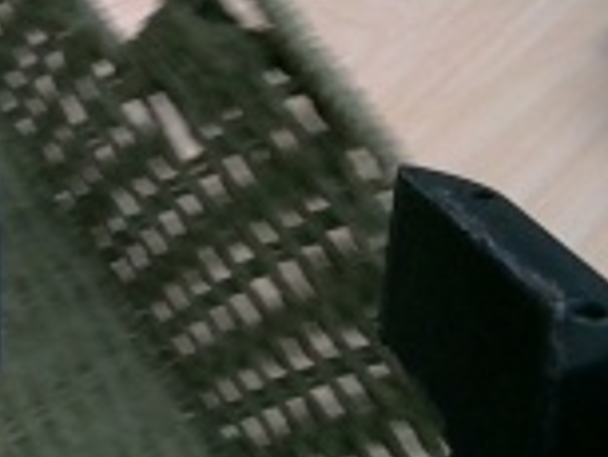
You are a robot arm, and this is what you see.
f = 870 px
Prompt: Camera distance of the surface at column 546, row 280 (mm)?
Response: Roughly 81 millimeters

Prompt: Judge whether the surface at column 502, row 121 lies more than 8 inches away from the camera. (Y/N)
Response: Y

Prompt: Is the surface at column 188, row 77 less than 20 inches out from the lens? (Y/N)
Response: Y

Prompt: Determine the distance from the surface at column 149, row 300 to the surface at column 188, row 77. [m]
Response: Roughly 0.075 meters

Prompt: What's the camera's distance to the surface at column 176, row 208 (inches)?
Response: Roughly 8.6 inches

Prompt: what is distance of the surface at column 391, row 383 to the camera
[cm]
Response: Roughly 19.7 centimeters

